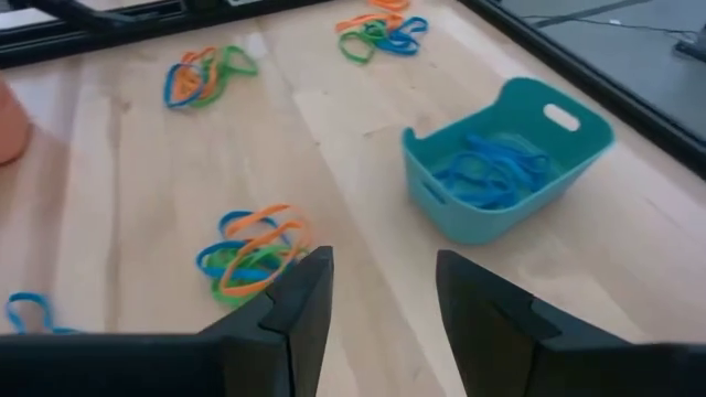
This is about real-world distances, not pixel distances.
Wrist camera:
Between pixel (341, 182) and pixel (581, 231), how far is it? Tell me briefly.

Best guess: 0.203 m.

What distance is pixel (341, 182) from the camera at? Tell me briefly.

Looks like 0.326 m.

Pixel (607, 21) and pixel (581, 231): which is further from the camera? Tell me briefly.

Looks like pixel (607, 21).

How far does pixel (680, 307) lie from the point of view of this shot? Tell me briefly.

Close to 0.246 m.

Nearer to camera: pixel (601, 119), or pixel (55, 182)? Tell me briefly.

Pixel (601, 119), by the look of it.

